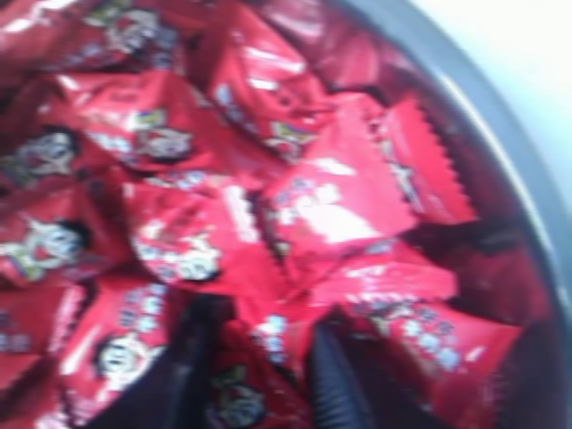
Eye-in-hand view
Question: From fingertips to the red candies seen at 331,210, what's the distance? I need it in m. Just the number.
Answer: 0.042

